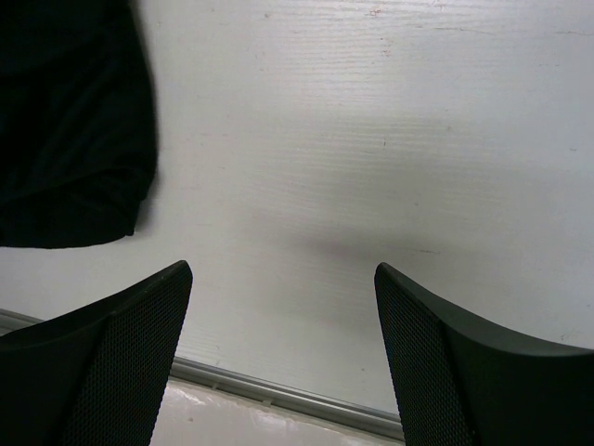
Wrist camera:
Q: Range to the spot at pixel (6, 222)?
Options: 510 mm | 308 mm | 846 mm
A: 308 mm
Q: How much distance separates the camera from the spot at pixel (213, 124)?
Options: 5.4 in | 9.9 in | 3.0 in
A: 9.9 in
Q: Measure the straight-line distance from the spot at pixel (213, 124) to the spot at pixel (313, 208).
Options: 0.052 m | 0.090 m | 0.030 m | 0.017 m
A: 0.090 m
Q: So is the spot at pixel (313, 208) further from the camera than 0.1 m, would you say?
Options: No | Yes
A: Yes
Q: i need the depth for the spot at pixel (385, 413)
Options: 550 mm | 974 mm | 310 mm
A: 310 mm
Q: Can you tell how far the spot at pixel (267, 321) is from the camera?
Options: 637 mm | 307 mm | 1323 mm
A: 307 mm
